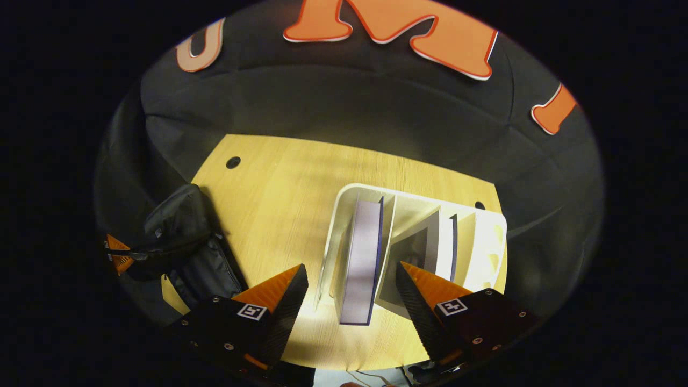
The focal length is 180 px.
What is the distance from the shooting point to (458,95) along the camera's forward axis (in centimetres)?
22.3

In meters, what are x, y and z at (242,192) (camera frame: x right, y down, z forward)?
(-0.305, -0.018, 0.452)

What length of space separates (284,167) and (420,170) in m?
0.437

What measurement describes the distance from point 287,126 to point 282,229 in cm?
35.1

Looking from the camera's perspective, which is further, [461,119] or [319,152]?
[319,152]

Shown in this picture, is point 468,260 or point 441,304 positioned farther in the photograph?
point 468,260

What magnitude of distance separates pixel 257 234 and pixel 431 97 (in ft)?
1.767

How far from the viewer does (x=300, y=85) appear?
0.298 m

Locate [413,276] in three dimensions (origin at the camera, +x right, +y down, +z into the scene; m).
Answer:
(0.055, 0.071, 0.118)

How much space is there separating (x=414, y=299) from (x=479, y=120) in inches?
16.00

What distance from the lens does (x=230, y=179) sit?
469mm

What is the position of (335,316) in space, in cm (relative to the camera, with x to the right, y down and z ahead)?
(-2.2, 31.1, 31.2)

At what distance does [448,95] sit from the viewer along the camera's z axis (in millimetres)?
234

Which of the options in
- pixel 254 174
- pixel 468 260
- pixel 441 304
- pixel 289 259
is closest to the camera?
pixel 441 304

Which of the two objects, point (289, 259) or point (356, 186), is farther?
point (289, 259)

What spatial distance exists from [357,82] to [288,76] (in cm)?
15.1

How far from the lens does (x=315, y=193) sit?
0.468 metres

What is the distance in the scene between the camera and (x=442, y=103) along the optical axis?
0.261 m

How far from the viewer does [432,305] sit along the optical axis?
7.3 cm

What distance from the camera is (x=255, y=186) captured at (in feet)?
1.525

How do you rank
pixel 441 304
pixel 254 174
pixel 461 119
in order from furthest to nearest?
1. pixel 254 174
2. pixel 461 119
3. pixel 441 304

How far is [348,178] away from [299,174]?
143 mm

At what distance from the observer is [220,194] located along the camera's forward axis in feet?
1.447
